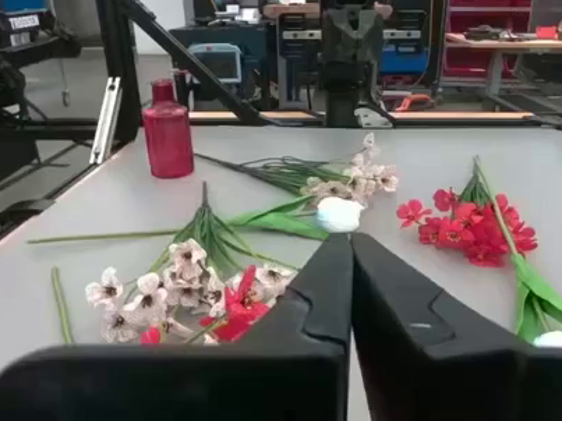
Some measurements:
For alignment with the green stem at (57, 282), how should the TCP move sideways and vertically in the tool frame? Roughly is fine. Spell it out.
left by nine inches; down by seven inches
Compute the depth of the green stem at (57, 282) in camera coordinates. Roughly is fine. Spell it out.
fifteen inches
